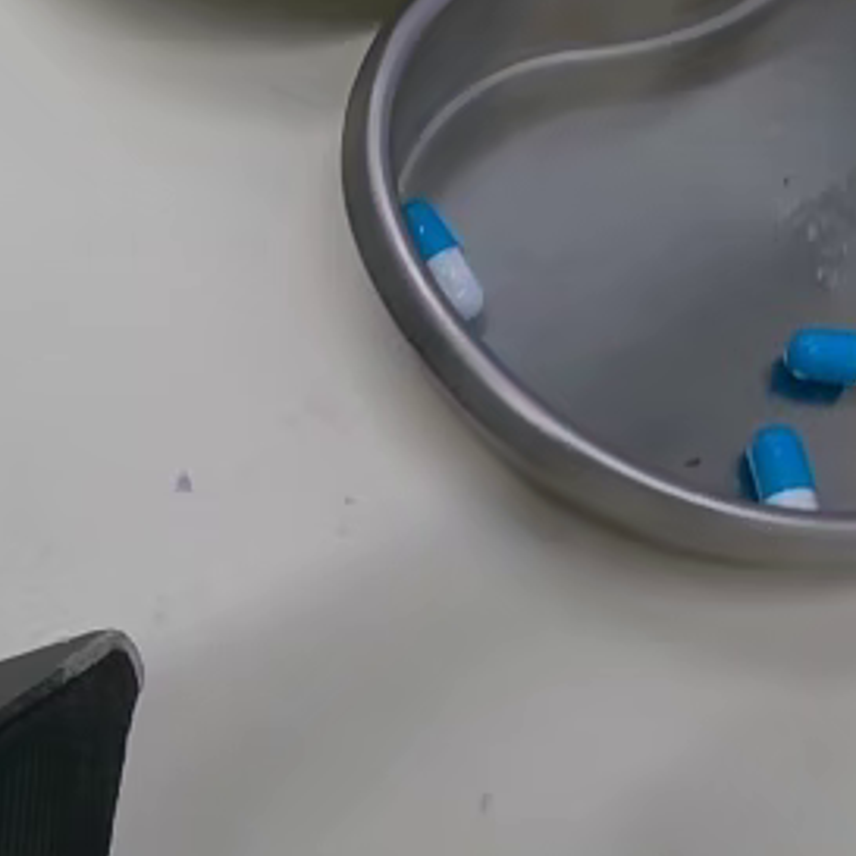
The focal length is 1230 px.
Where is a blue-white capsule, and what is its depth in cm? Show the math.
Pixel: (431, 233)
Edge pixels: (411, 200), (477, 315)
Size in pixels = √((477 − 411)² + (315 − 200)²) = 133 px
True size ≈ 1.9 cm
Depth = focal length × true size ÷ size in pixels = 1230 × 1.9 ÷ 133 = 17.6 cm
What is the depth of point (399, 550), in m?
0.167
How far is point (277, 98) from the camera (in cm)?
18.9
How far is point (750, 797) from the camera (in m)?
0.159
